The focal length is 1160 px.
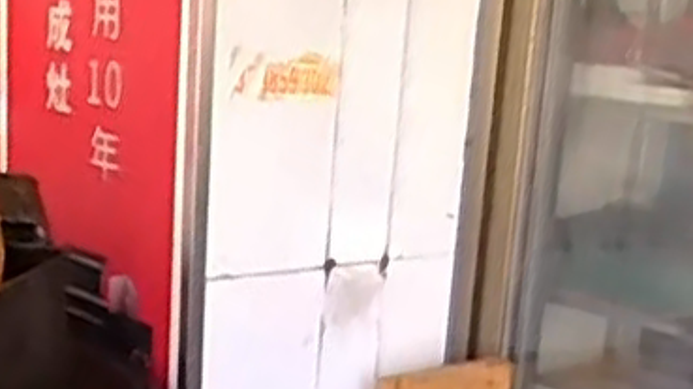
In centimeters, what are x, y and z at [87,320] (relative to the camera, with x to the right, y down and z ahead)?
(-27.9, 13.5, 122.9)

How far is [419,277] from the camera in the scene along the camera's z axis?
1.336 metres

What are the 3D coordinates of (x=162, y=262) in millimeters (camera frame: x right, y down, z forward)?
(-181, 66, 1133)

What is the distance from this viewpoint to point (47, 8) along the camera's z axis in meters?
1.297

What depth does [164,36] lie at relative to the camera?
1.106m

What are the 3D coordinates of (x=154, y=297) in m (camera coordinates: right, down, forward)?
(-0.191, 0.102, 1.145)

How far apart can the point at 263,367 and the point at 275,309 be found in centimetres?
6.3

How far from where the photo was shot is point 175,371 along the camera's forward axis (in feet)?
3.675

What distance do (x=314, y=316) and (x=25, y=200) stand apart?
325mm

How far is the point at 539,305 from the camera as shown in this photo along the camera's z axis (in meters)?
1.426

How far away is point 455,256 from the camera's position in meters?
1.361

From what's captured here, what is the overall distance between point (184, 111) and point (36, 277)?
25.2 centimetres

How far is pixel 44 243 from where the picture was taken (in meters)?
1.000

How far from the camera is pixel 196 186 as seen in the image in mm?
1090

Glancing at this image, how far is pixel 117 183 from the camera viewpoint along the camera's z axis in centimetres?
119.8
